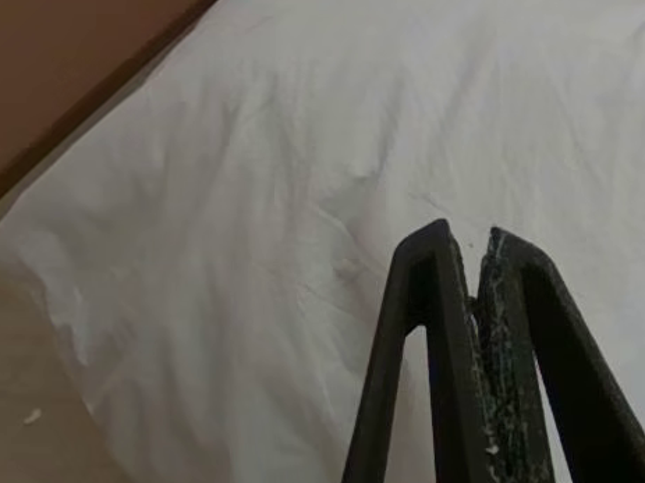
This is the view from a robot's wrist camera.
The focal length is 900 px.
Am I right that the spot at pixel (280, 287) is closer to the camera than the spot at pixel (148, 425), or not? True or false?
true

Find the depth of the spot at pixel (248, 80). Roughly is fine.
648 mm

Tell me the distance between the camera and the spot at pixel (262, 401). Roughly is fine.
644 mm

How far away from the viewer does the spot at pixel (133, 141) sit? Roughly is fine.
702 mm

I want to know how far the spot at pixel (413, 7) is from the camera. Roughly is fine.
640 mm

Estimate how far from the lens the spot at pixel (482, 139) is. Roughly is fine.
569 mm

